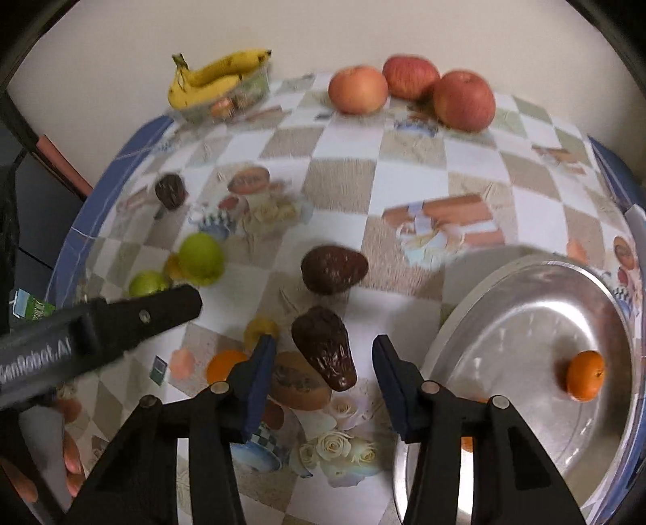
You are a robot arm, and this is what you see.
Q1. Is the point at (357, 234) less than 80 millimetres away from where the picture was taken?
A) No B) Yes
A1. A

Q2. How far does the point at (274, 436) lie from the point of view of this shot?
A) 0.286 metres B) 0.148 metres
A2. B

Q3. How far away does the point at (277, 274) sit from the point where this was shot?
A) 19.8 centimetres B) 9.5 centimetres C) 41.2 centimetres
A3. A

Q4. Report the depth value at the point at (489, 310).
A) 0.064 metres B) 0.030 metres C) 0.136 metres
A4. C

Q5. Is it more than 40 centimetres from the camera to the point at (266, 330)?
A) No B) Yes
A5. A

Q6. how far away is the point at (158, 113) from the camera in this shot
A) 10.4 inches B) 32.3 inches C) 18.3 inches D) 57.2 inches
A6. C

